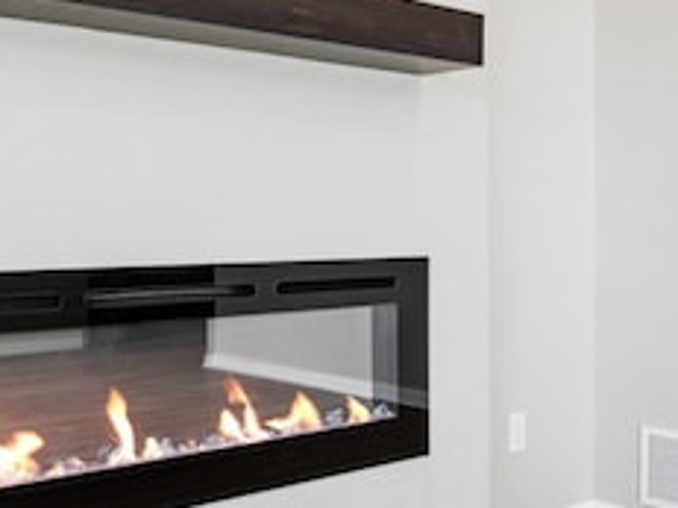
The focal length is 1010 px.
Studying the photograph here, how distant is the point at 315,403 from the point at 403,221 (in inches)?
19.9

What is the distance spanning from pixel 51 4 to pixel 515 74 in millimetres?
1780

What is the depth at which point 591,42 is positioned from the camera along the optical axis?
3.42 m

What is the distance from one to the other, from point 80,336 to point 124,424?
0.76 feet

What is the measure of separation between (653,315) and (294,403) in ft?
4.72

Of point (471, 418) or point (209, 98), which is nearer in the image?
point (209, 98)

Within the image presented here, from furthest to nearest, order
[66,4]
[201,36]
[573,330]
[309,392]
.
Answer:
1. [573,330]
2. [309,392]
3. [201,36]
4. [66,4]

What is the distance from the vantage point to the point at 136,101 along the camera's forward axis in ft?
6.64

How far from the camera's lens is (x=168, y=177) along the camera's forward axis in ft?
6.83

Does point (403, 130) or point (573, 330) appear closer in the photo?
point (403, 130)

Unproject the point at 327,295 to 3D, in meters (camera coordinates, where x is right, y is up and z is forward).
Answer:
(-0.03, -0.09, 2.38)

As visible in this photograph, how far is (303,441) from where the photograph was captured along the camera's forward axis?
7.63ft

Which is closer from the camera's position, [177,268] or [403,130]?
[177,268]

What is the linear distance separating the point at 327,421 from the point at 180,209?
68cm

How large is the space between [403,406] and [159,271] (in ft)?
2.63

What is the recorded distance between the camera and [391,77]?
2500mm

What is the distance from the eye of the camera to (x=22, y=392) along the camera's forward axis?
193cm

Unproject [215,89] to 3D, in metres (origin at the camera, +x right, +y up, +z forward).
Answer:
(-0.27, 0.36, 2.16)

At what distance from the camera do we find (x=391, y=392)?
255 cm

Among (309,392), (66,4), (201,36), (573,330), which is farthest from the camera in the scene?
(573,330)

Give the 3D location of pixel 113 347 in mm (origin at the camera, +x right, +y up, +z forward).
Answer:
(-463, -190, 2042)

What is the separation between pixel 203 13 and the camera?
189cm

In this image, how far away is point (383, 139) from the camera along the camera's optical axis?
8.19 ft
